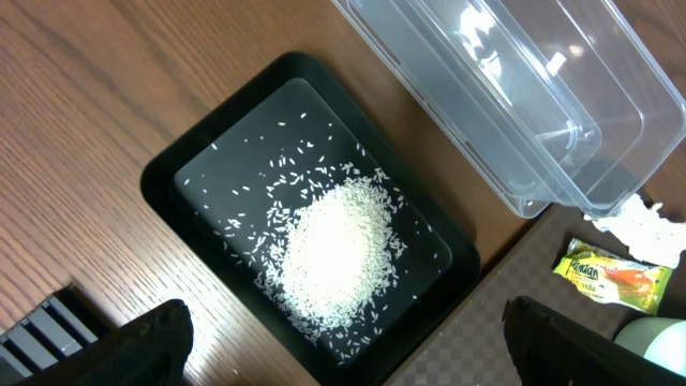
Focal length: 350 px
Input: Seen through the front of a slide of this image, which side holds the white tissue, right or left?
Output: right
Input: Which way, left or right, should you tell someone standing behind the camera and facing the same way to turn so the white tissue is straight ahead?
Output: right
